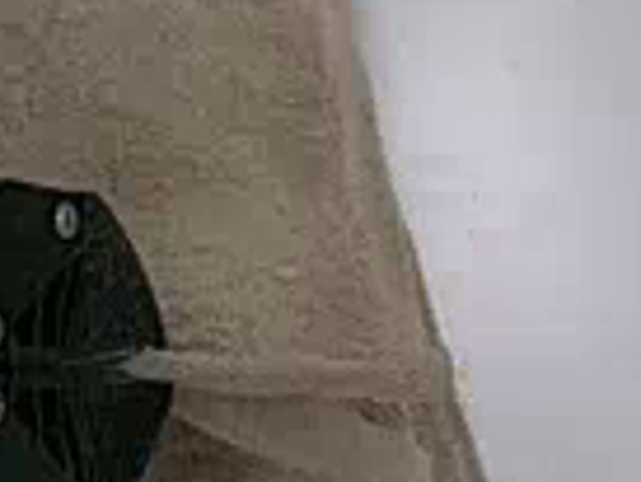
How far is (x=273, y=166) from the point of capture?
33.3 centimetres

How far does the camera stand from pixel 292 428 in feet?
0.908

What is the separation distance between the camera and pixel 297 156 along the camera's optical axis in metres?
0.339

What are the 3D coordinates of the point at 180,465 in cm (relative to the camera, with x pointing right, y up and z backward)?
(-3.6, -5.9, -27.1)

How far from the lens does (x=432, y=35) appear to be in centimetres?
41.2

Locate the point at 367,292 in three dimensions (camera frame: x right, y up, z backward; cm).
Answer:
(1.5, -1.6, -31.4)

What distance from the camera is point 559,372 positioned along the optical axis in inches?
12.92

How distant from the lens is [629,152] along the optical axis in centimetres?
40.4

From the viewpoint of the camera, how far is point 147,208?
311 mm

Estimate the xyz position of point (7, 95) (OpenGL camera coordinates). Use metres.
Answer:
(-0.089, 0.041, -0.326)

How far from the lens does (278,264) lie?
0.311 metres

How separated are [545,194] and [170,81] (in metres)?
0.138

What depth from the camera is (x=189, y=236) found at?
309 millimetres
